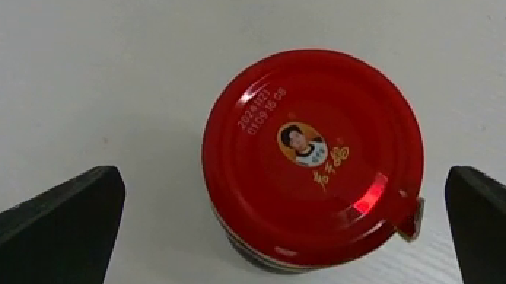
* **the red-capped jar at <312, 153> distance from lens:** 16.4 centimeters
